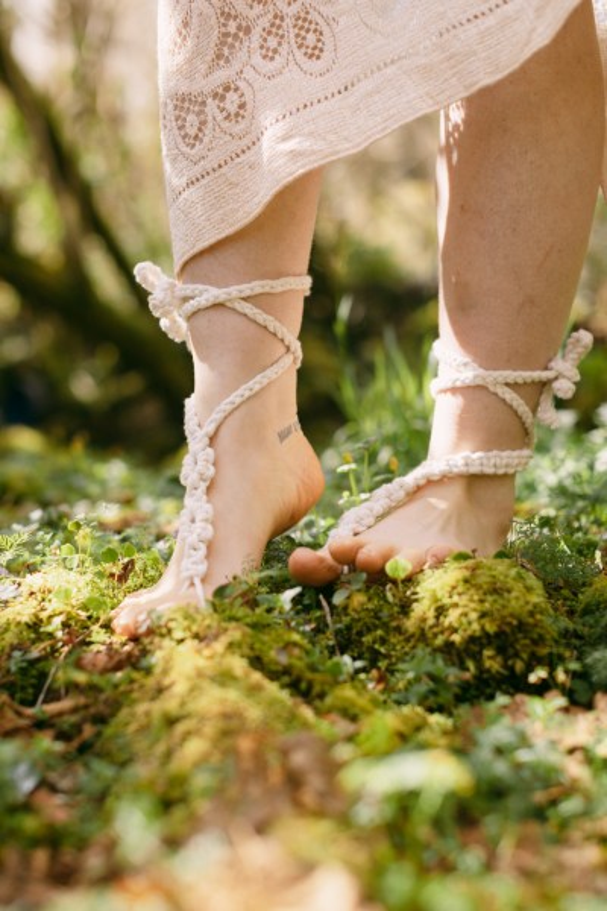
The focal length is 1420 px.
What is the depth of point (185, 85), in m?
1.135
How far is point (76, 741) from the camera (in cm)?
90.7
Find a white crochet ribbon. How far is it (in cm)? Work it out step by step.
Position in the image: (196, 433)
Edges: (199, 603), (220, 290)
Apparent size = √((220 - 199)² + (603 - 290)²) = 314 px
Real size ≈ 25.0 cm
Distance from the camera = focal length × real size / apparent size = 1420 × 25.0 / 314 = 113.1 cm
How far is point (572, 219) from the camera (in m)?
1.130
